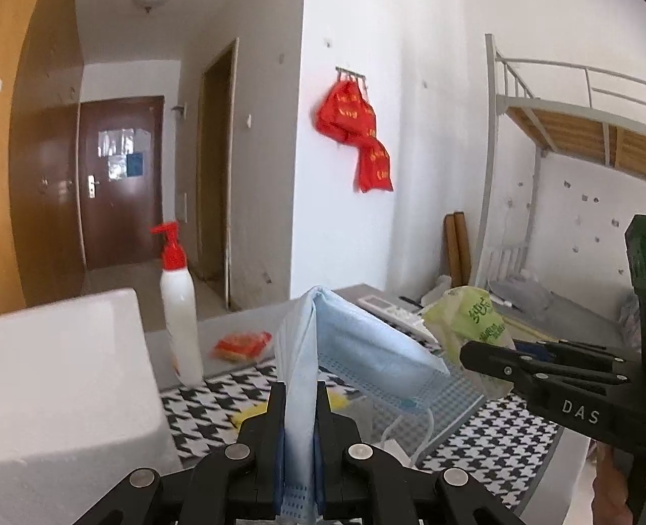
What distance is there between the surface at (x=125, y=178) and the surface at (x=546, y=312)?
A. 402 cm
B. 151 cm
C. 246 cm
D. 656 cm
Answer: A. 402 cm
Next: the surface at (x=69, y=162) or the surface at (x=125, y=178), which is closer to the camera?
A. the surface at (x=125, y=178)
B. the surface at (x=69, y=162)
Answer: B. the surface at (x=69, y=162)
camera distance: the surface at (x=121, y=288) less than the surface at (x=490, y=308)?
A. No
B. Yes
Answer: A. No
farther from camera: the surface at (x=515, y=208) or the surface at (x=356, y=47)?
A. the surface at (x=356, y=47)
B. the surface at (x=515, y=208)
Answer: B. the surface at (x=515, y=208)
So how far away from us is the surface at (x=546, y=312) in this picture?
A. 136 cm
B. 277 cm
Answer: A. 136 cm
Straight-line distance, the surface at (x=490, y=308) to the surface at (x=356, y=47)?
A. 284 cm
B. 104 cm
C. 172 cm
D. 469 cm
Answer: C. 172 cm
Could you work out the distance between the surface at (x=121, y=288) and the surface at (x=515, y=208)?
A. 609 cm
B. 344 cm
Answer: B. 344 cm
